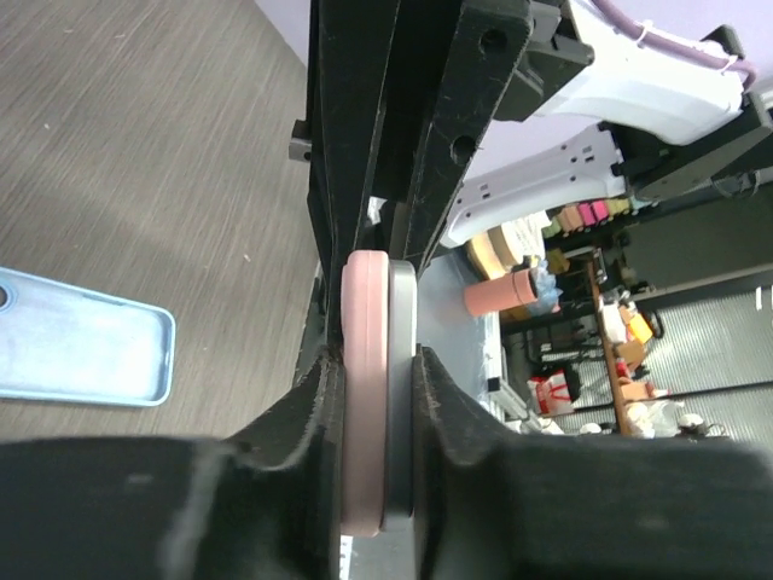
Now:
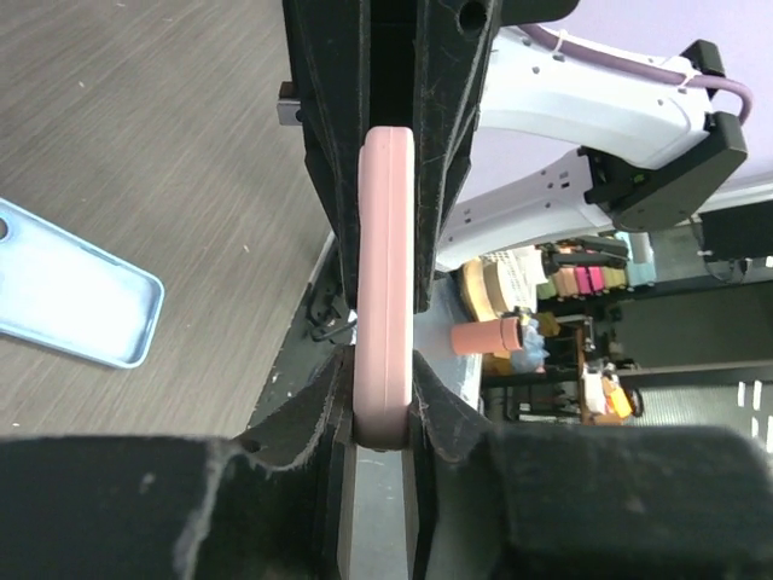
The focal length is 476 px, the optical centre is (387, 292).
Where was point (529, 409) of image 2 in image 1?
[551, 348]
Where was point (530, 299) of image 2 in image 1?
[537, 245]
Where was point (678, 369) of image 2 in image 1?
[693, 284]
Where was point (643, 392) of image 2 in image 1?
[661, 313]
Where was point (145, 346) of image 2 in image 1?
[167, 379]
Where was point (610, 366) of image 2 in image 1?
[626, 294]
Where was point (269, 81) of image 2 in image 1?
[238, 77]
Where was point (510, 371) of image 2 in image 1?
[526, 315]
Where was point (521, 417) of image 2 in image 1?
[543, 358]
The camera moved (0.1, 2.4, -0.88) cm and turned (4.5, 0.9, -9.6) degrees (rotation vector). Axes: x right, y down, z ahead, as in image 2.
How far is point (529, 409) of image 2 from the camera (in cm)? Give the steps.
Same point in image 1: (551, 348)
Lens distortion: small
Corrected for the turn = (551, 348) rotated by (-4.5, -0.9, 9.6) degrees = (530, 412)
Shift in y = 412 - 409 = 3 px, too small to triangulate
Depth by eye: about 338.8 cm
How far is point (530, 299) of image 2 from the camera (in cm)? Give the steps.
Same point in image 1: (537, 245)
Lens distortion: small
Corrected for the turn = (537, 245) rotated by (-4.5, -0.9, 9.6) degrees = (531, 307)
Shift in y = 307 - 299 = 8 px, too small to triangulate
Depth by eye: about 127.2 cm
